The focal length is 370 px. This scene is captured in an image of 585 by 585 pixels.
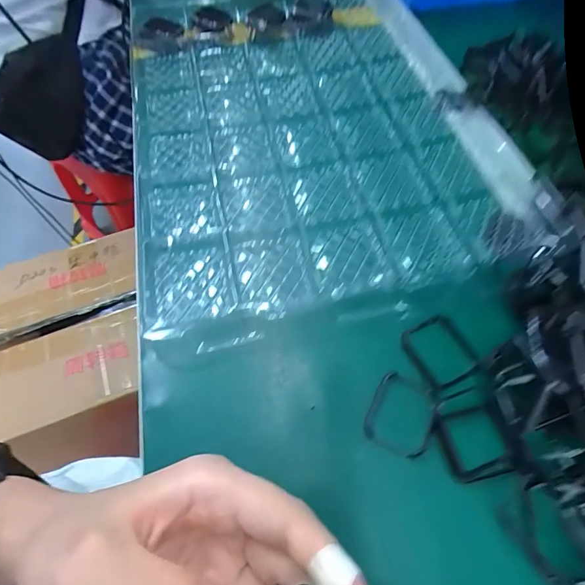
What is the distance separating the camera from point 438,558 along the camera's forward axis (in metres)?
0.199

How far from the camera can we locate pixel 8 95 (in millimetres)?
672

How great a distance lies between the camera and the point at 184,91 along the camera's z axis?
15.25 inches

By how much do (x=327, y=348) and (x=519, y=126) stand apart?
291 mm

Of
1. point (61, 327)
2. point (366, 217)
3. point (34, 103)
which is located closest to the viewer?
point (366, 217)

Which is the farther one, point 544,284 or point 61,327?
point 61,327

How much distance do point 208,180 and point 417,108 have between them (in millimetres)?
215

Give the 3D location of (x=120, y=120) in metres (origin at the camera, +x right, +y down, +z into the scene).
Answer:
(-0.314, -0.314, 0.689)

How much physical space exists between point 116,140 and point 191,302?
22.99 inches

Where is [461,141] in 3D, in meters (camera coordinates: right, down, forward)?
(0.149, -0.134, 0.335)

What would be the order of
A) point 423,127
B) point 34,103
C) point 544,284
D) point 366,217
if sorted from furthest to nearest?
point 34,103
point 423,127
point 366,217
point 544,284

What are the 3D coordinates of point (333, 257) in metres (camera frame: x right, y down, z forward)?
(0.031, -0.026, 0.282)

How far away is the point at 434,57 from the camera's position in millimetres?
389

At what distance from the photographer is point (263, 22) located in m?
0.422

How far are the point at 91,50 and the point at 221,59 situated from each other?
1.379ft

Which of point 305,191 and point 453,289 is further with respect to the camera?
point 305,191

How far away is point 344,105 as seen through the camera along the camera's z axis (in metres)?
0.374

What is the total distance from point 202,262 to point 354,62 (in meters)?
0.291

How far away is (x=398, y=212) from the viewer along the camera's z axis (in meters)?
0.304

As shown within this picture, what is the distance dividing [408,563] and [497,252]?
212 mm

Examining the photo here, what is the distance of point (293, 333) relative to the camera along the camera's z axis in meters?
0.244

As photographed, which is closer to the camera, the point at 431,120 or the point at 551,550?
the point at 551,550

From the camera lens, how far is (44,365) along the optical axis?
1.906ft
